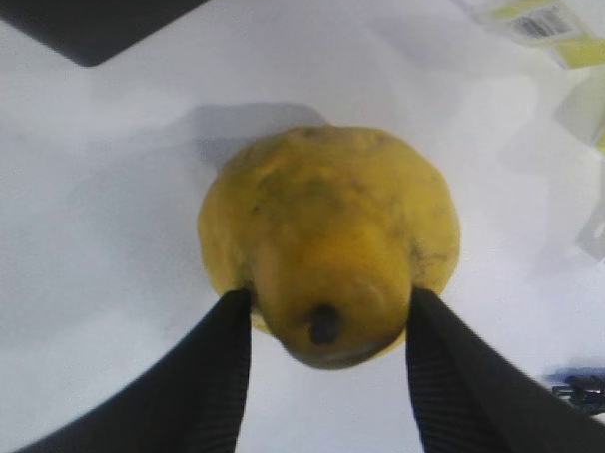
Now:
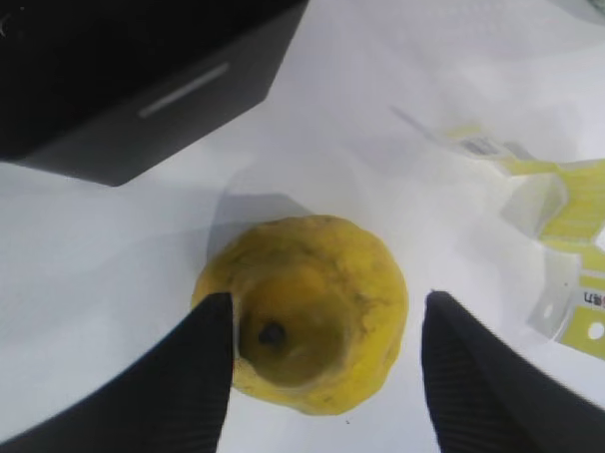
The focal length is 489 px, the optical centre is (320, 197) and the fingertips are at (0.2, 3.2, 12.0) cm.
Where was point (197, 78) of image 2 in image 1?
out of view
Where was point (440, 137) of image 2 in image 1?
[489, 16]
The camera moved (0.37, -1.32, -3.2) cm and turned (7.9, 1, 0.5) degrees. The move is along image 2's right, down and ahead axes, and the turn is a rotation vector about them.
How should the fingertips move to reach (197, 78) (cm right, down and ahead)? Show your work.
Match in image 1: out of view, so can't triangulate
Estimated depth: about 11.2 cm
Right of the camera = (x - centre x) * depth / focal length = (197 - 320) * 11.2 / 489 = -2.8 cm
Down from the camera = (y - centre y) * depth / focal length = (78 - 197) * 11.2 / 489 = -2.7 cm
Offset = (right, down, depth) - fingertips = (-2.8, -2.7, 11.2) - (0.2, 3.2, 12.0) = (-3.0, -5.9, -0.8) cm
Between the fingers? no
